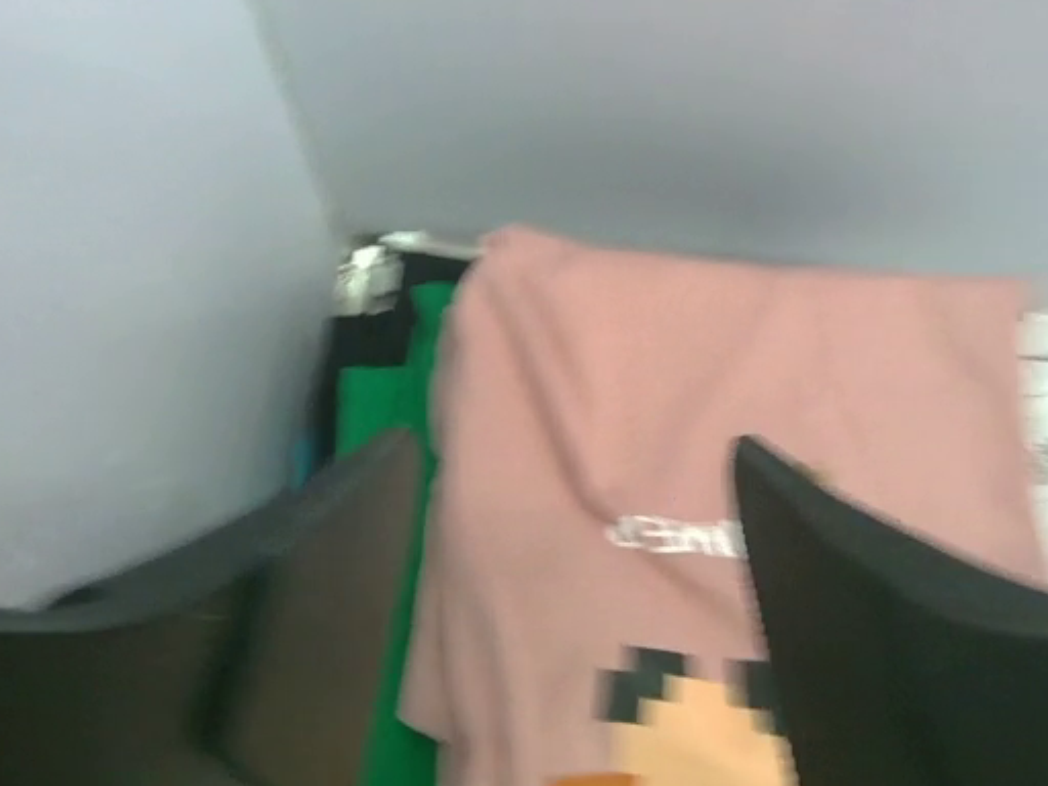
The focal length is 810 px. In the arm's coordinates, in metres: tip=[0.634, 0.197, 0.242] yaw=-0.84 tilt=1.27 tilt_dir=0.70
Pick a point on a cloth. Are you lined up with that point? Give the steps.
Cloth: pixel (592, 678)
Spot straight below the gripper: (537, 549)
Gap right in the image ≈ 0.017 m
Gap up in the image ≈ -0.038 m
Image right, in the arm's axes = (cos(yaw), sin(yaw)) = (cos(-0.84), sin(-0.84)) = (0.667, -0.745)
Image up, in the arm's axes = (-sin(yaw), cos(yaw)) = (0.745, 0.667)
Move = gap right * image right + gap up * image up = 0.017 * (0.667, -0.745) + (-0.038) * (0.745, 0.667) = (-0.017, -0.038) m
Target = tip + move = (0.634, 0.197) + (-0.017, -0.038) = (0.617, 0.159) m
Length of the move = sqrt((-0.017)^2 + (-0.038)^2) = 0.042 m
Lined up (within 0.02 m)? 0.042 >= 0.02, so no
